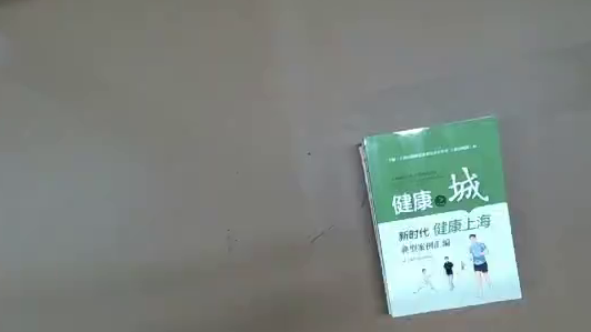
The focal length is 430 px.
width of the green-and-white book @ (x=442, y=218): 17.7 centimetres
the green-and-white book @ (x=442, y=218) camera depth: 56.0 centimetres
